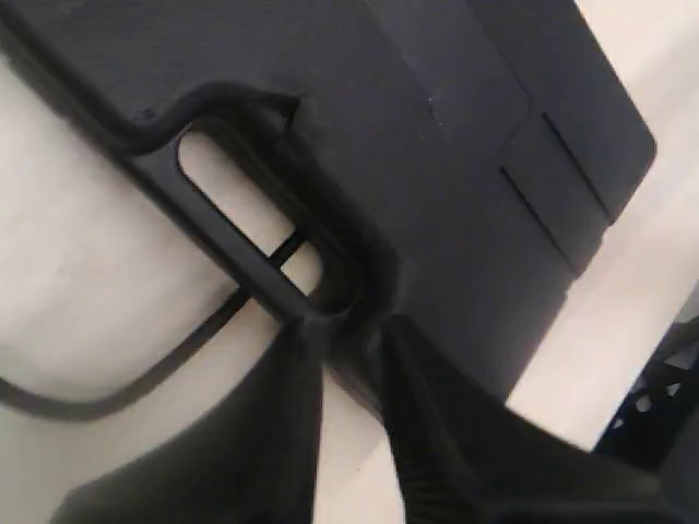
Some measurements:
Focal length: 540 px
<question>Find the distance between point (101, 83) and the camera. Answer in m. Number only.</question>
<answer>0.160</answer>
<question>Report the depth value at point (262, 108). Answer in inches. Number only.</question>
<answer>7.3</answer>
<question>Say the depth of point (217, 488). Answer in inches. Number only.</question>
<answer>2.2</answer>
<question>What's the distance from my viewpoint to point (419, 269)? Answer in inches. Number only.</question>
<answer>8.8</answer>
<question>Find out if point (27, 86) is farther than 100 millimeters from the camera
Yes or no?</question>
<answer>yes</answer>
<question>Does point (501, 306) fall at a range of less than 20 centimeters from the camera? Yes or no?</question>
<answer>no</answer>
